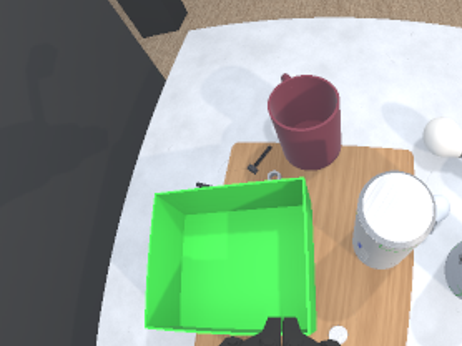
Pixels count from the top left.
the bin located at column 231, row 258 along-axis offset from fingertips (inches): 8.4
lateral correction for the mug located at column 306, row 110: right
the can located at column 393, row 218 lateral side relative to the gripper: right
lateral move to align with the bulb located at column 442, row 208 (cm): 17.6 right
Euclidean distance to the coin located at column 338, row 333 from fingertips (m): 0.201
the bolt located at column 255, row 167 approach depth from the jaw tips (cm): 27.3
